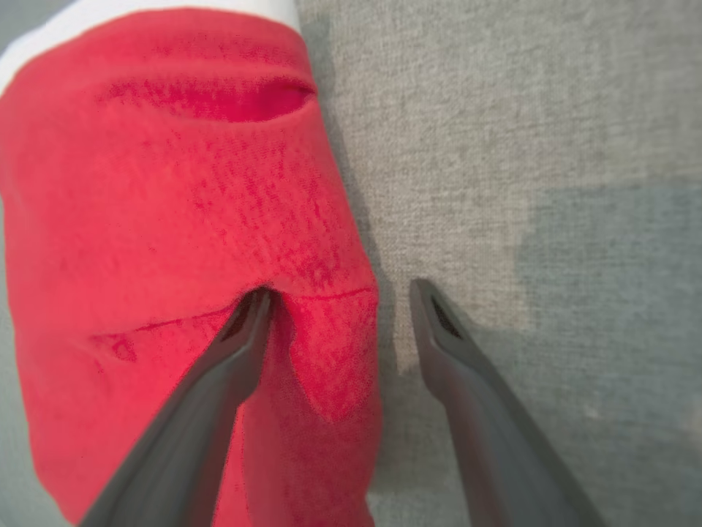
The distance between the lens and the bare cushion located at (553, 146) is 8.5 centimeters.
Taking depth into account, the spot at pixel (326, 118) and the bare cushion located at (553, 146) are 6.2 centimeters apart.
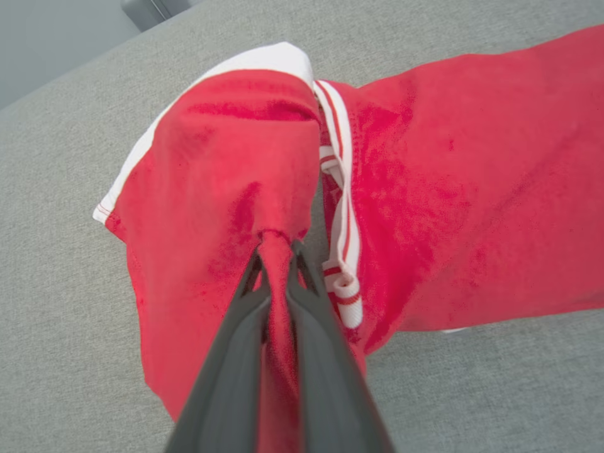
The distance between the lens and the spot at pixel (573, 103) is 17.2 centimeters.
Taking depth into account, the spot at pixel (447, 77) and the spot at pixel (9, 336) are 37.6 centimeters apart.
